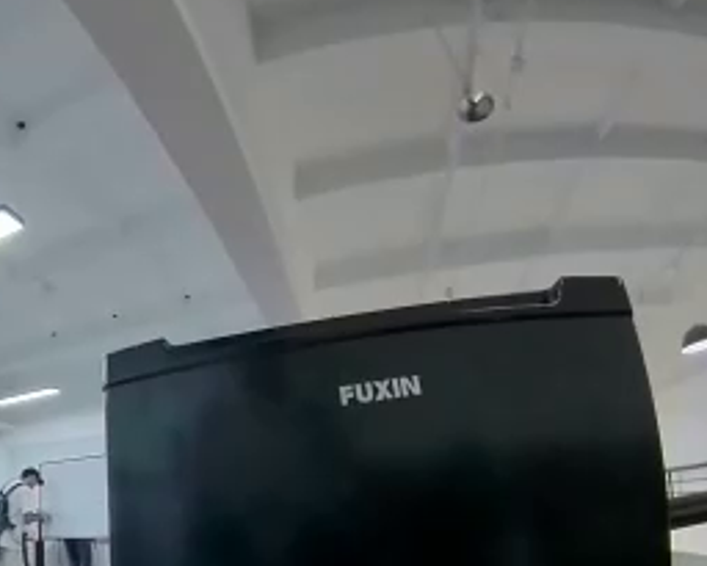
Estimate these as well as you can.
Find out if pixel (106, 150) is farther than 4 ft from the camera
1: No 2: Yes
2
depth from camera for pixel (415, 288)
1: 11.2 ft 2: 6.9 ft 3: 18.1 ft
3
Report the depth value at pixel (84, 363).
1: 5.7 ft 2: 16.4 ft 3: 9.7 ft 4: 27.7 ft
2
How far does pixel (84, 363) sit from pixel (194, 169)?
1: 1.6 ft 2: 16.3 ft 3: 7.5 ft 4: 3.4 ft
2
